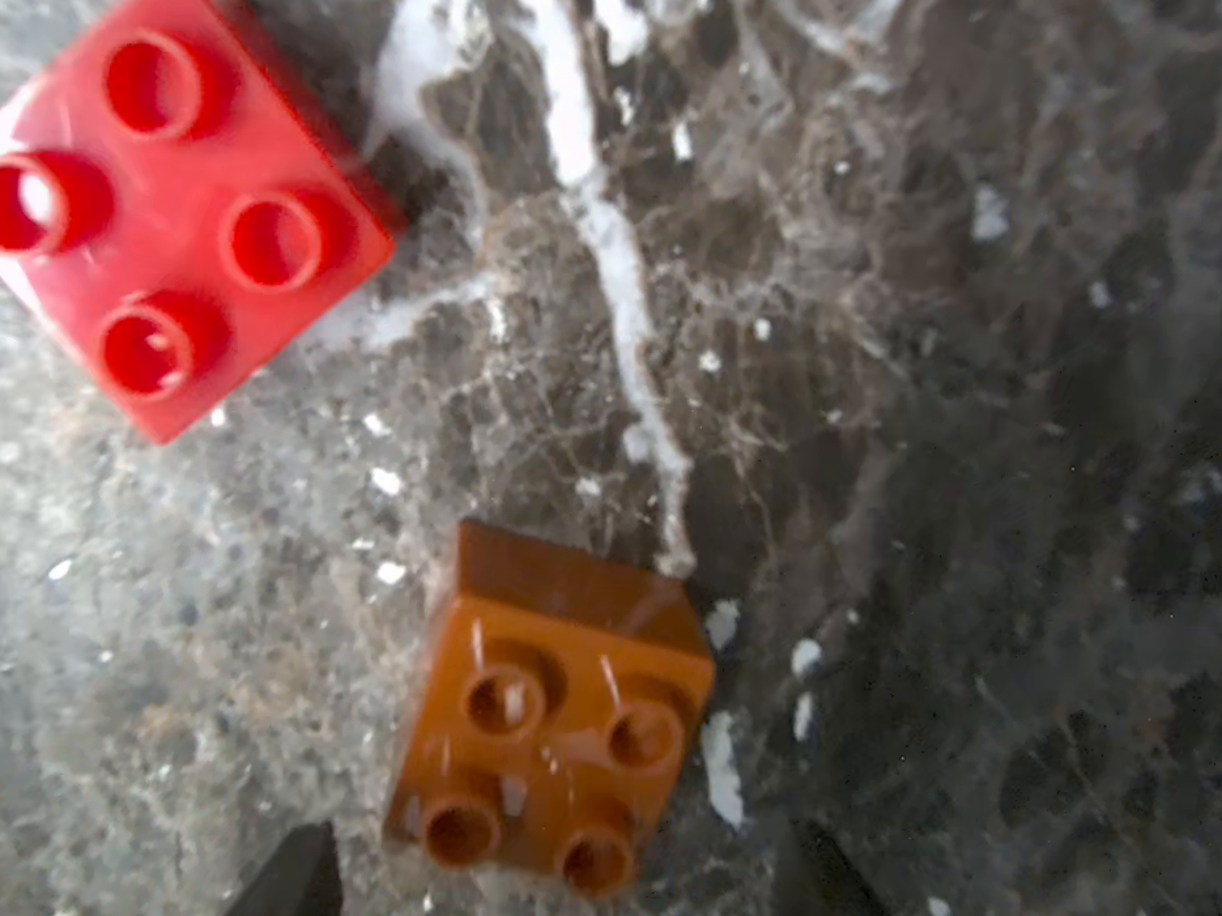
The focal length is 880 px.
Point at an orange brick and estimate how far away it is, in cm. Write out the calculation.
Pixel: (571, 669)
Edges: (428, 686), (686, 752)
Size in pixels = sqrt((686 - 428)**2 + (752 - 686)**2) = 266 px
Physical size ~ 2.9 cm
Depth = focal length * physical size / size in pixels = 880 * 2.9 / 266 = 9.6 cm
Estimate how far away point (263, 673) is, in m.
0.119
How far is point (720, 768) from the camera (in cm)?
12.8
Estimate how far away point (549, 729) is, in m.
0.099
